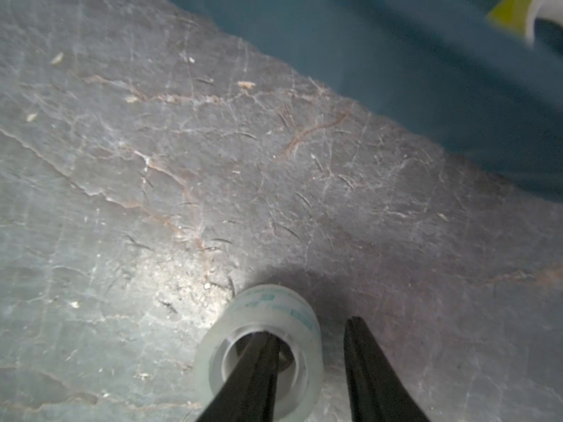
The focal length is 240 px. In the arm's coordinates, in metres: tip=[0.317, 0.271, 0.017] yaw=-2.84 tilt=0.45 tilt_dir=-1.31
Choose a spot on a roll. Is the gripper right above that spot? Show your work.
Roll: pixel (267, 308)
Where the gripper would land: (314, 340)
Error right in the image ≈ -0.016 m
Error up in the image ≈ 0.018 m
Image right, in the arm's axes = (cos(yaw), sin(yaw)) = (cos(-2.84), sin(-2.84)) = (-0.955, -0.297)
Image up, in the arm's axes = (-sin(yaw), cos(yaw)) = (0.297, -0.955)
Move = error right * image right + error up * image up = -0.016 * (-0.955, -0.297) + 0.018 * (0.297, -0.955) = (0.021, -0.012) m
Target = tip + move = (0.317, 0.271) + (0.021, -0.012) = (0.338, 0.259) m
Distance to move = sqrt(0.021^2 + (-0.012)^2) = 0.024 m
Lined up (within 0.02 m)? 0.024 >= 0.02, so no
